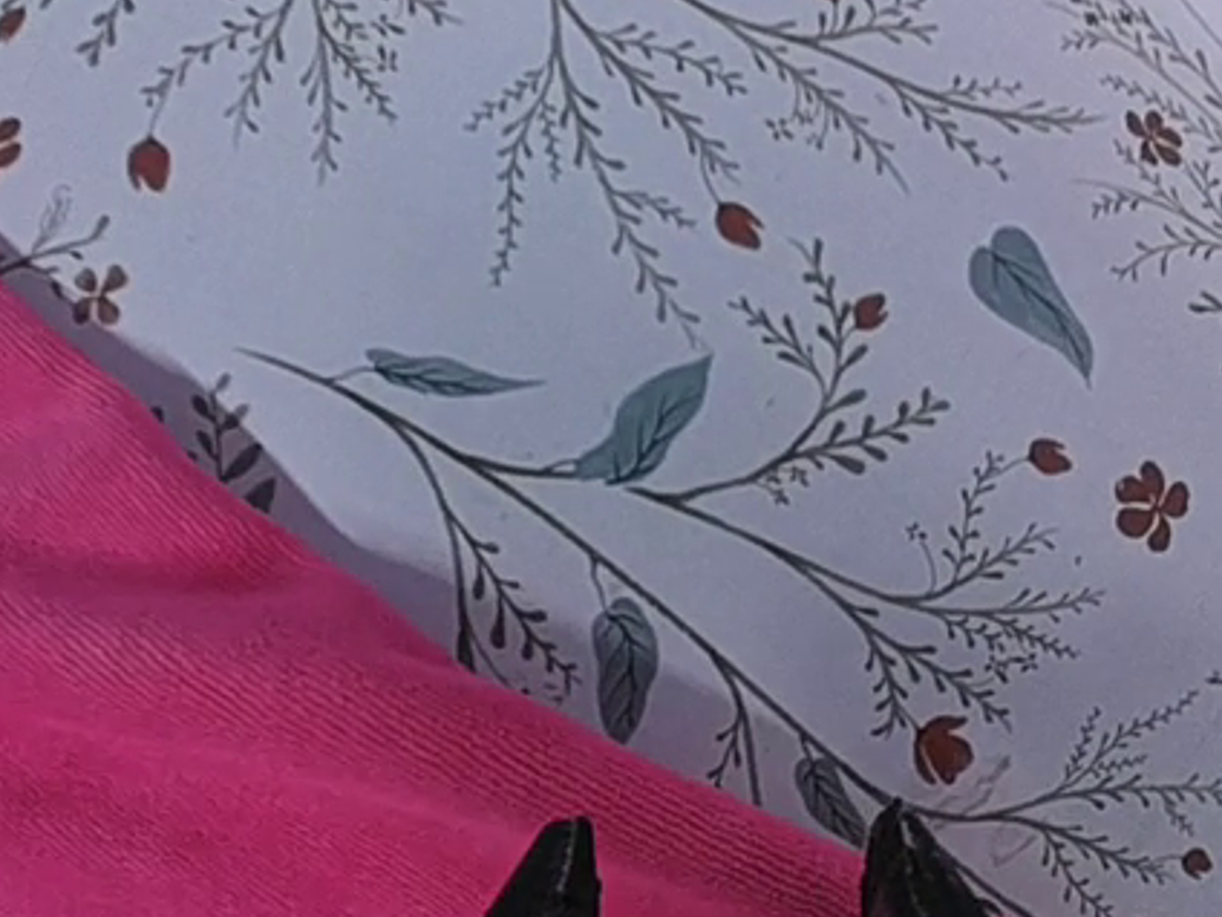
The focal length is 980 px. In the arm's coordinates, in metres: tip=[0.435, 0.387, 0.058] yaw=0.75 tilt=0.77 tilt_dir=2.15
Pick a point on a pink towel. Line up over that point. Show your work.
Pink towel: pixel (139, 785)
Where the gripper would land: (684, 805)
Offset right in the picture ≈ -0.083 m
Offset up in the picture ≈ -0.002 m
Picture right, in the arm's axes = (cos(yaw), sin(yaw)) = (cos(0.75), sin(0.75)) = (0.732, 0.682)
Picture up, in the arm's axes = (-sin(yaw), cos(yaw)) = (-0.682, 0.732)
Move = offset right × picture right + offset up × picture up = -0.083 × (0.732, 0.682) + (-0.002) × (-0.682, 0.732) = (-0.059, -0.058) m
New position = tip + move = (0.435, 0.387) + (-0.059, -0.058) = (0.376, 0.329) m
Distance to move = √((-0.059)² + (-0.058)²) = 0.083 m
Lined up already (within 0.02 m)? 0.083 ≥ 0.02, so no
